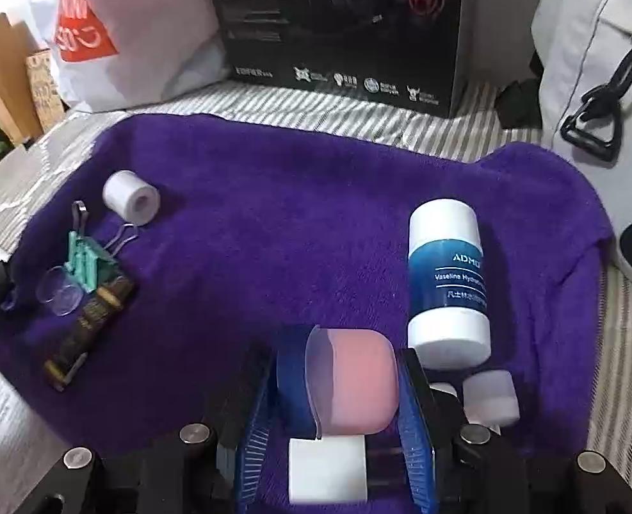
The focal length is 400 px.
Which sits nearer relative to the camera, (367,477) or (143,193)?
(367,477)

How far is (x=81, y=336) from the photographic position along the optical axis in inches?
7.53

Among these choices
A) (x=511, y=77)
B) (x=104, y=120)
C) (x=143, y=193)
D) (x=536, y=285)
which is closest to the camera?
(x=536, y=285)

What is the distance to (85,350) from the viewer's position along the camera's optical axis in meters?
0.189

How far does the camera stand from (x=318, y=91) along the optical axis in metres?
0.322

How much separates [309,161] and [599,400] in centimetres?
21.0

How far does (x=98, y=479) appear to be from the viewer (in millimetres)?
64

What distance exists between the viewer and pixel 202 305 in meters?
0.206

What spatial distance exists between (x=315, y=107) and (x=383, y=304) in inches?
7.69

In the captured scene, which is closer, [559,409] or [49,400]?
[559,409]

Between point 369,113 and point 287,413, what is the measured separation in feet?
0.839

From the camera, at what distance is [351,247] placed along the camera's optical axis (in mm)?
215

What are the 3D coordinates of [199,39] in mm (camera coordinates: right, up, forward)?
(-110, 201, 314)

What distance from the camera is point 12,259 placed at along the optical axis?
208mm

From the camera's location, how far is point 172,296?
0.212 meters

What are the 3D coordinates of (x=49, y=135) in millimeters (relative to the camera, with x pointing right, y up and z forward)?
(-317, 143, 373)

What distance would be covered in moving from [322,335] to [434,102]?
0.235 m

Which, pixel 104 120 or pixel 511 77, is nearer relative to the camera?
pixel 511 77

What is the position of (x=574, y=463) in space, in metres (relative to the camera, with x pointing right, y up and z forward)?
(0.053, -0.043, 0.061)

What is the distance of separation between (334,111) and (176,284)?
186 mm

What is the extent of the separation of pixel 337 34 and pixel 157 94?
0.188 metres

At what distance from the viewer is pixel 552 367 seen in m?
0.147

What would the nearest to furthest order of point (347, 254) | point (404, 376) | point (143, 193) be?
point (404, 376)
point (347, 254)
point (143, 193)
